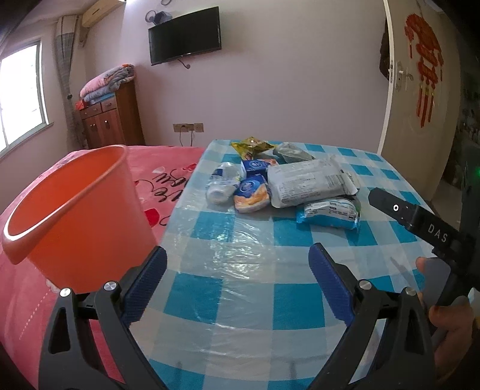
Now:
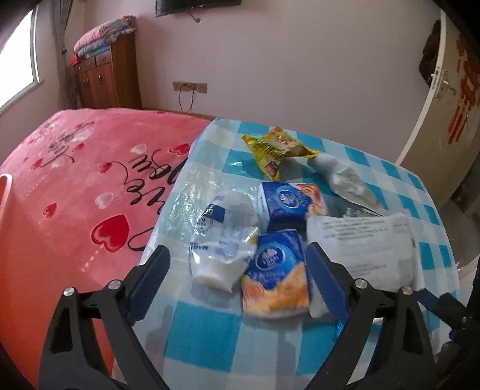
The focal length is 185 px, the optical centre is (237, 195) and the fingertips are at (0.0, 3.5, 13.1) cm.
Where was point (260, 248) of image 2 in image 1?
[242, 183]
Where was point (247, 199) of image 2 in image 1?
[234, 167]
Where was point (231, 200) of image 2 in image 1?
[226, 165]
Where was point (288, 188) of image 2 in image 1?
[257, 161]
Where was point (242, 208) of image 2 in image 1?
[232, 168]
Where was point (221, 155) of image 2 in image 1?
[219, 156]
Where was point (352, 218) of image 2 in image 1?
[291, 163]
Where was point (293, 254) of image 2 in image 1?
[259, 181]
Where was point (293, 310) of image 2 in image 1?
[261, 201]
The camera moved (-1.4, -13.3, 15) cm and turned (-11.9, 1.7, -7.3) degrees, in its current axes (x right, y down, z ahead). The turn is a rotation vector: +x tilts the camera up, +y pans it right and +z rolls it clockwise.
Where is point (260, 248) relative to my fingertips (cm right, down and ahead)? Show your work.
Match in image 1: (242, 183)
Lens distortion: small
Without the rotation = (242, 183) rotated by (11.9, -1.7, 7.3) degrees = (241, 144)
Shift in y = 144 − 248 = -104 px
Pixels from centre = 144 − 195 = -51 px
Depth = (focal length × move down − pixels from centre × move ahead) / shift = (185 × (-13.3) − (-51) × 15) / (-104) = (-2460.5 − (-765)) / (-104) = -1695.5 / (-104) = 16.3 cm
Right of the camera = (x − centre x) × depth / focal length = (260 − 237) × 16.3 / 185 = 2.0 cm
Down from the camera = (y − centre y) × depth / focal length = (248 − 195) × 16.3 / 185 = 4.7 cm
From the fingertips = (right, down, depth) − fingertips = (2.0, 4.7, 16.3) − (0.0, 3.5, 13.1) = (2.0, 1.2, 3.2) cm
Would closing now pinch that exact spot? no
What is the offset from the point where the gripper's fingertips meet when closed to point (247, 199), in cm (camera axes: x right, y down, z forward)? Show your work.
Match in image 1: (234, 167)
Lens distortion: small
Without the rotation = (234, 167) rotated by (11.9, -1.7, 7.3) degrees = (235, 125)
Shift in y = 125 − 199 = -74 px
Pixels from centre = 125 − 195 = -70 px
Depth = (focal length × move down − pixels from centre × move ahead) / shift = (185 × (-13.3) − (-70) × 15) / (-74) = (-2460.5 − (-1050)) / (-74) = -1410.5 / (-74) = 19.1 cm
Right of the camera = (x − centre x) × depth / focal length = (247 − 237) × 19.1 / 185 = 1.0 cm
Down from the camera = (y − centre y) × depth / focal length = (199 − 195) × 19.1 / 185 = 0.4 cm
From the fingertips = (right, down, depth) − fingertips = (1.0, 0.4, 19.1) − (0.0, 3.5, 13.1) = (1.0, -3.1, 6.0) cm
Would closing now pinch that exact spot? no
